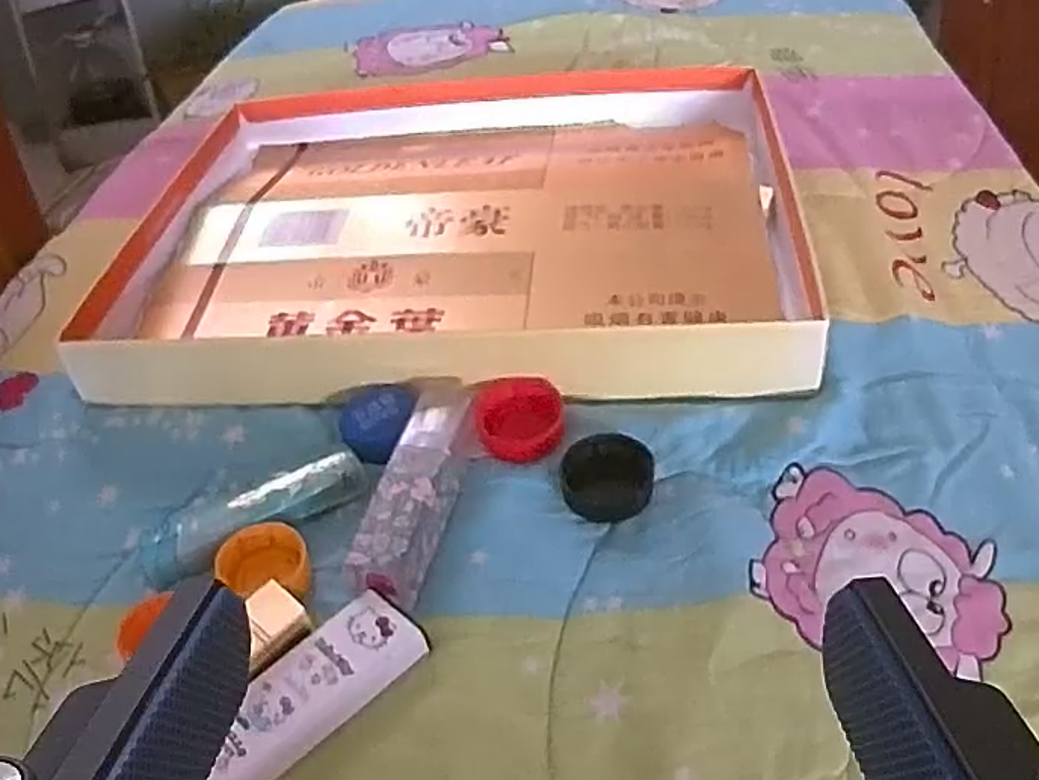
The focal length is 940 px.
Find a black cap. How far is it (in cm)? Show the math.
Pixel: (609, 473)
Edge pixels: (556, 479), (656, 479)
Apparent size = 656 - 556 = 100 px
Actual size ≈ 3.2 cm
Depth = focal length × actual size / apparent size = 940 × 3.2 / 100 = 30.1 cm
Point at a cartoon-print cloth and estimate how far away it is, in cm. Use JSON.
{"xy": [712, 758], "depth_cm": 22.2}
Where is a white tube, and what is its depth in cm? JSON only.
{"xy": [320, 691], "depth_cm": 23.7}
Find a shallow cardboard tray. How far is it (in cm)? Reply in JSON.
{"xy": [438, 365], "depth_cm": 33.0}
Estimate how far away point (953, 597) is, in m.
0.25
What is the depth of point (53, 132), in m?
2.12
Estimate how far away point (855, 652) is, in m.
0.10
